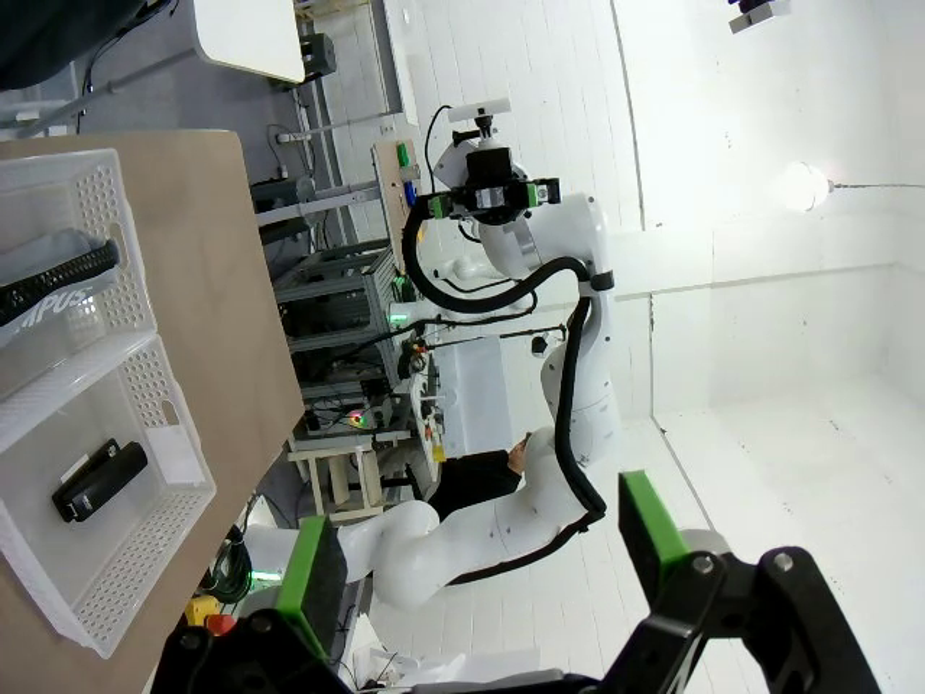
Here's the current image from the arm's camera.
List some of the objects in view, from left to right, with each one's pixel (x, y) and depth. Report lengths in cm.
- white plastic basket: [91, 373]; 40.0 cm
- white table: [259, 36]; 97.8 cm
- white table: [427, 428]; 272.2 cm

